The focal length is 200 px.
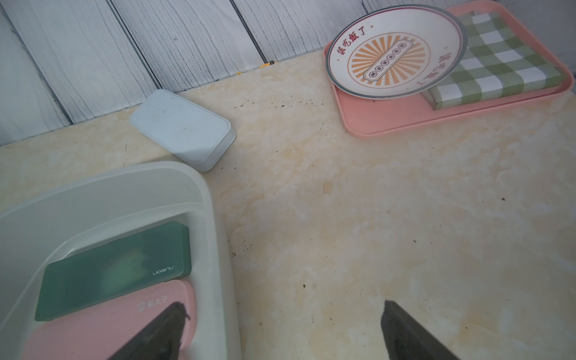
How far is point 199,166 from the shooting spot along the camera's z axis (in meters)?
0.311

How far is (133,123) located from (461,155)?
51.3 centimetres

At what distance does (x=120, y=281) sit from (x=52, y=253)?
0.140 meters

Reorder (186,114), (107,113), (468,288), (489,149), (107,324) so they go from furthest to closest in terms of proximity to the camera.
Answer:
(107,113)
(186,114)
(489,149)
(107,324)
(468,288)

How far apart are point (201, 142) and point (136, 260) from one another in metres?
0.172

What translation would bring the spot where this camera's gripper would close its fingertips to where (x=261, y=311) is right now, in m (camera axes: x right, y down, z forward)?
(-0.027, 0.082, 0.140)

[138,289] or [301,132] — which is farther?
[301,132]

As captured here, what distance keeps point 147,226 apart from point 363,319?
304 mm

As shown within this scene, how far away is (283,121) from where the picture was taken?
33.9 cm

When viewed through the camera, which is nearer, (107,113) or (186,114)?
(186,114)

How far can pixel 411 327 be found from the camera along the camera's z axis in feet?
0.245

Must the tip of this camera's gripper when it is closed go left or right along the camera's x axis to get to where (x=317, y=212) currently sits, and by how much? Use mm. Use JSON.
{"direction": "right", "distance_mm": 44}

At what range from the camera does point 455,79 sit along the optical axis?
28.8cm

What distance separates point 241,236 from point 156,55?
0.361 m

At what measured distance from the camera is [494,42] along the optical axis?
0.307m

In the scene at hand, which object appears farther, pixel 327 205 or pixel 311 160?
pixel 311 160

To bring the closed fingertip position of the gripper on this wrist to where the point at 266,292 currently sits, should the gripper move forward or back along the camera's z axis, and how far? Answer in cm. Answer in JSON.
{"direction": "forward", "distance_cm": 14.7}

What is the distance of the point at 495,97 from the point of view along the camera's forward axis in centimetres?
27.7

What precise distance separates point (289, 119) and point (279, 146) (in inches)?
1.99

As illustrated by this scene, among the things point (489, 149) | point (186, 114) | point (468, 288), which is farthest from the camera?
point (186, 114)

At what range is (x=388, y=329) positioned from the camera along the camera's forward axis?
0.087 metres

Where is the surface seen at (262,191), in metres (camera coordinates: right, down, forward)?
(-0.032, 0.004, 0.295)

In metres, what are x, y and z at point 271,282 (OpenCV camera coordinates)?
(-0.015, 0.106, 0.245)

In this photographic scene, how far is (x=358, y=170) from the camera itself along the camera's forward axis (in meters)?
0.284

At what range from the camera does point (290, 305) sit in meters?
0.233

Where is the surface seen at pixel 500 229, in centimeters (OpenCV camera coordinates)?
(24.6, 4.2, 22.8)

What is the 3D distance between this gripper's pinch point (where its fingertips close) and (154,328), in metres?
0.053
